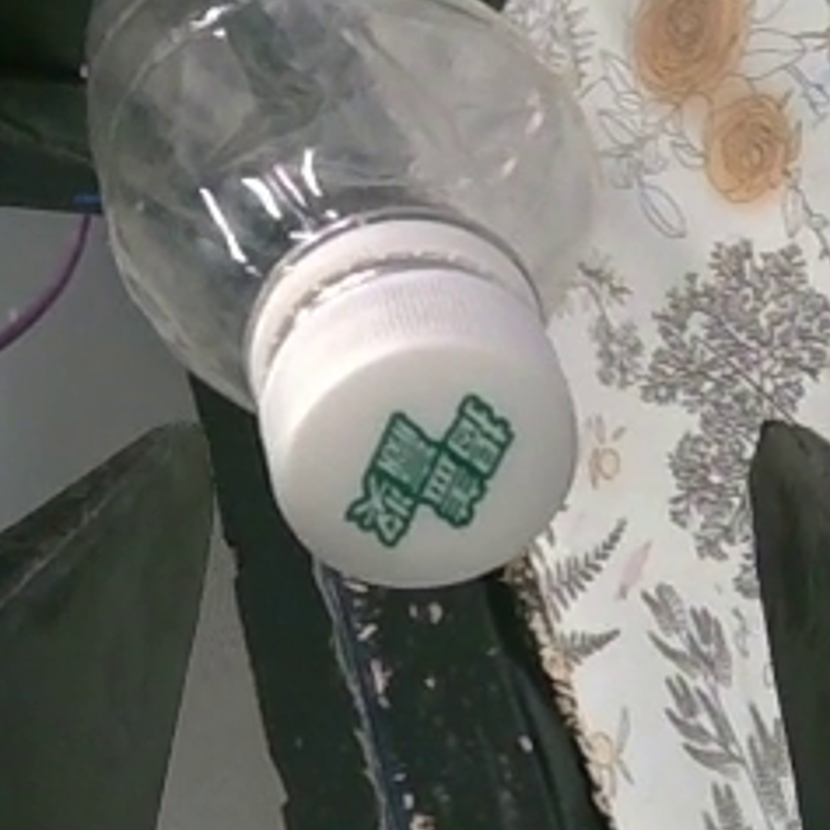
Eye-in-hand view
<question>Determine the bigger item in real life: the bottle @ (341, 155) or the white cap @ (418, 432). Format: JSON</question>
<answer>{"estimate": "bottle"}</answer>
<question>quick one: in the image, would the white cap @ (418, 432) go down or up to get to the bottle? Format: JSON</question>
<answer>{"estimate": "up"}</answer>
